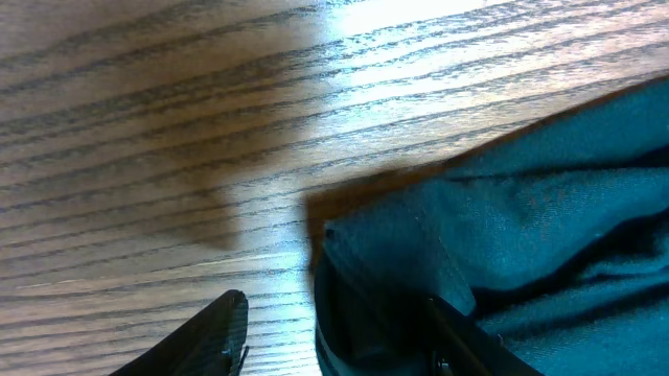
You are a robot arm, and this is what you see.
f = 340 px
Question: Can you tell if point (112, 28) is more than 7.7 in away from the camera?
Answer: No.

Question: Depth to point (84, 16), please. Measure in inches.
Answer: 3

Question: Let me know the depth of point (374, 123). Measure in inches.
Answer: 4

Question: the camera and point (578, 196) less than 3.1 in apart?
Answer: No.

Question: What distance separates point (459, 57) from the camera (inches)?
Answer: 4

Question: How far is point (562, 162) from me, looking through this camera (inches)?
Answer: 5

